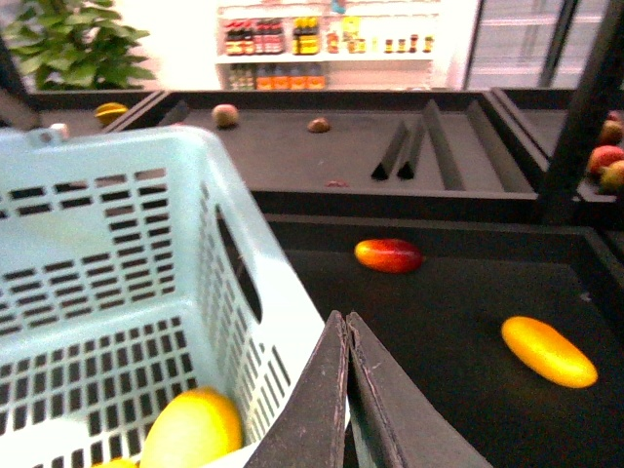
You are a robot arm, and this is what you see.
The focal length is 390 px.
Prompt: What's the distance to point column 169, row 352 from the camera position in centimetres?
Response: 39.2

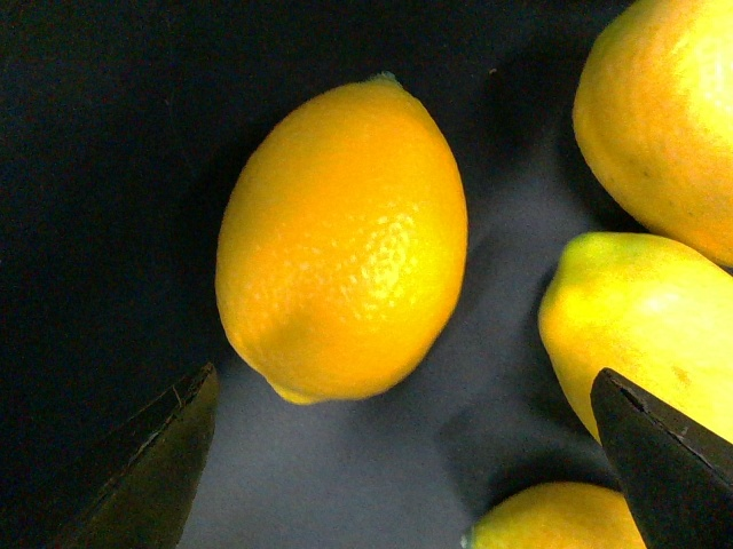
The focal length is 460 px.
Prompt: What's the distance to point column 499, row 245 from the camera position in centimetres?
Response: 14.6

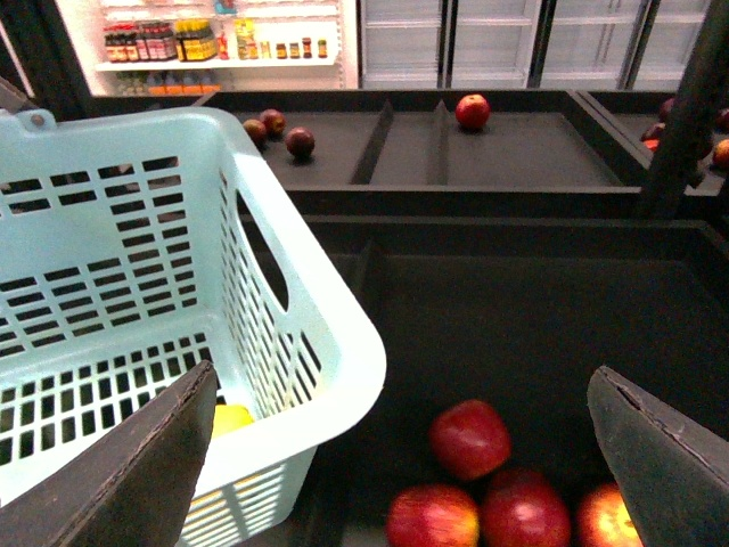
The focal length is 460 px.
Prompt: What's the distance to point column 448, row 466 from the camera position in centimetres?
Response: 44.6

